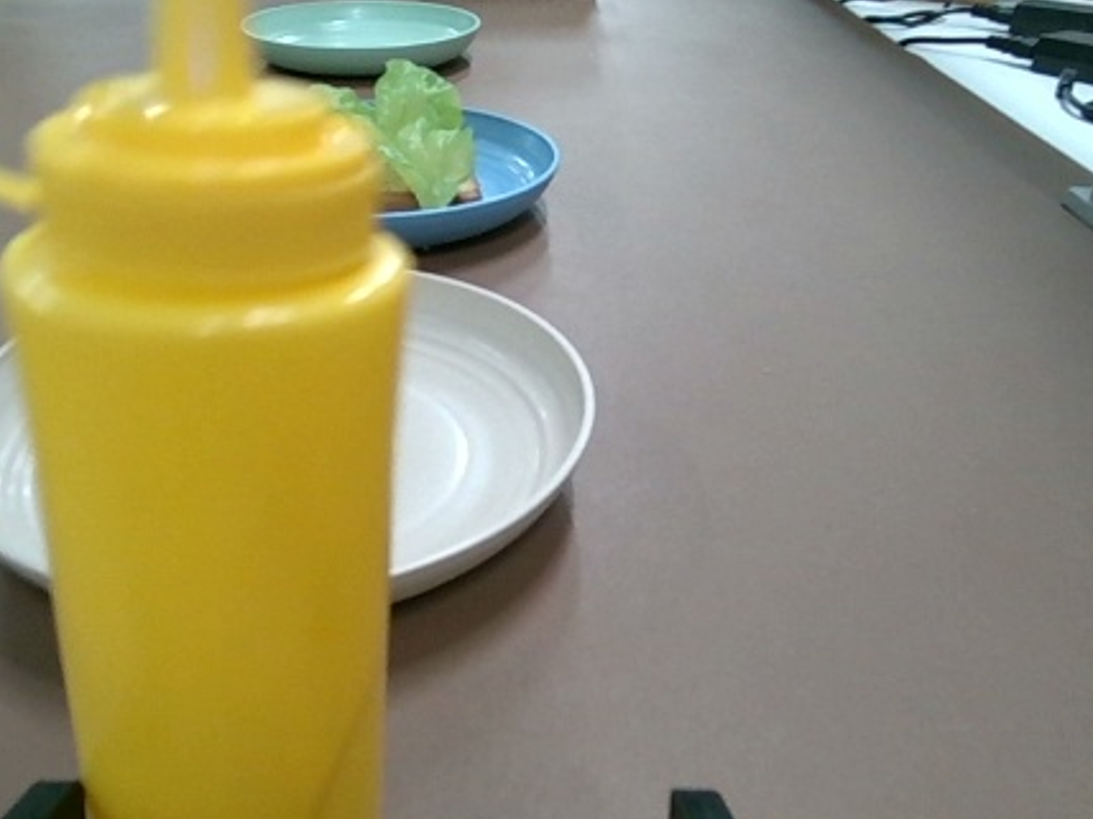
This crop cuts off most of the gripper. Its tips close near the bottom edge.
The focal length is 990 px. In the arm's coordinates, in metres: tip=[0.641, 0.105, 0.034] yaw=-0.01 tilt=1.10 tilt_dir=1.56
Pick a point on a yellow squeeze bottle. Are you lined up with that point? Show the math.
Yellow squeeze bottle: pixel (208, 575)
Going straight down, the gripper lands at: (388, 810)
Gap right in the image ≈ -0.017 m
Gap up in the image ≈ -0.018 m, ignoring height (the point only appears above the landing spot because of the viewpoint)
Image right, in the arm's axes = (cos(yaw), sin(yaw)) = (cos(-0.01), sin(-0.01)) = (1.000, -0.010)
Image up, in the arm's axes = (-sin(yaw), cos(yaw)) = (0.010, 1.000)
Move = gap right × image right + gap up × image up = -0.017 × (1.000, -0.010) + (-0.018) × (0.010, 1.000) = (-0.017, -0.018) m
New position = tip + move = (0.641, 0.105) + (-0.017, -0.018) = (0.624, 0.087) m
Length of the move = √((-0.017)² + (-0.018)²) = 0.025 m
Lined up (within 0.02 m)? 0.025 ≥ 0.02, so no
